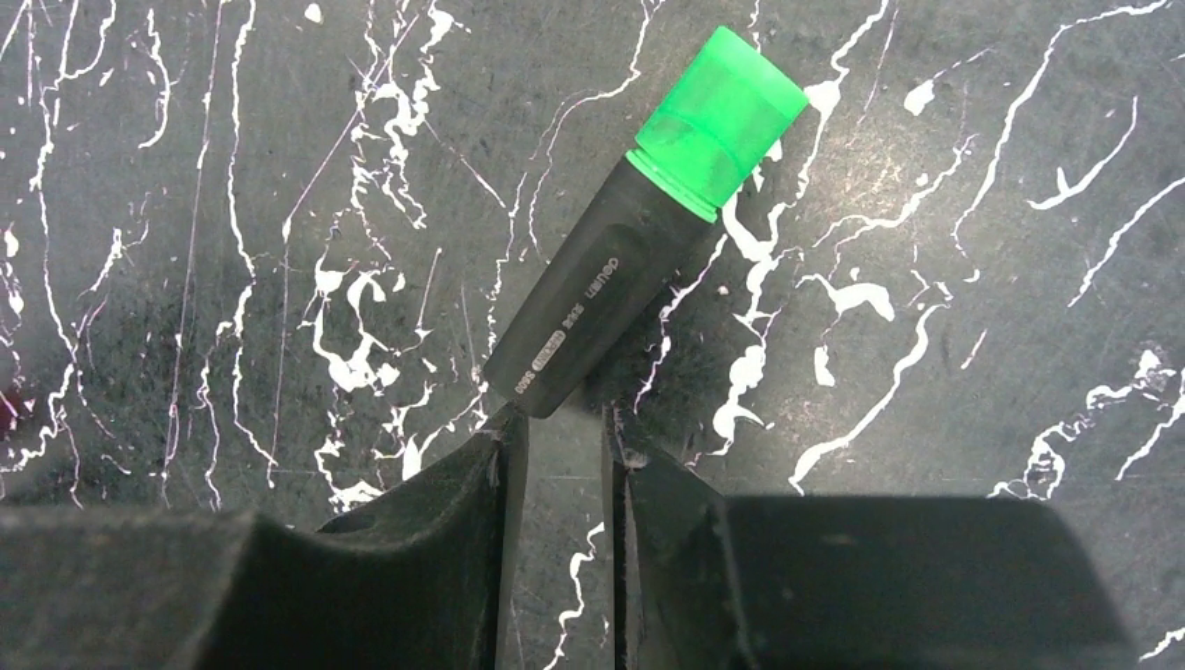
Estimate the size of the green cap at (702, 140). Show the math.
Real span ≈ 3.4 cm
Opposite edges: (664, 189), (767, 60)
Apparent span = √((767 − 664)² + (189 − 60)²) = 165 px
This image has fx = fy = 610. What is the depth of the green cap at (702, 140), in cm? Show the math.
Depth = focal length × real span ÷ apparent span = 610 × 3.4 ÷ 165 = 12.6 cm
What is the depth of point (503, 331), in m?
0.178
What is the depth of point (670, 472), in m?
0.095
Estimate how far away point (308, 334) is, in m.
0.193
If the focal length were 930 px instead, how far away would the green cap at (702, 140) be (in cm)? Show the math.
Depth = focal length × real span ÷ apparent span = 930 × 3.4 ÷ 165 = 19.2 cm
